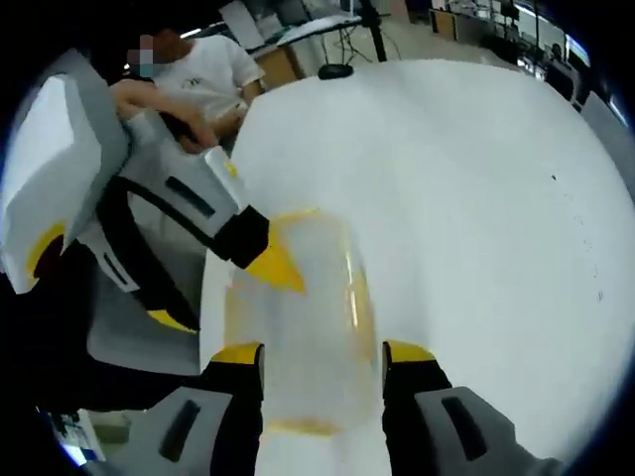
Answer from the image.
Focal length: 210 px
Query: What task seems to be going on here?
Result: Robot grippers handling a clear item on a table
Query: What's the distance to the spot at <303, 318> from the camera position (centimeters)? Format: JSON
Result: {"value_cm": 21.8}
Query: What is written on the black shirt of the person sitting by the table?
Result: The shirt is white, not black
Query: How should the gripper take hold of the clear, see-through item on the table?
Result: Gently, by its edge
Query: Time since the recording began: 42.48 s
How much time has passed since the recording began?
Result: 42.48 seconds have passed since the recording began.
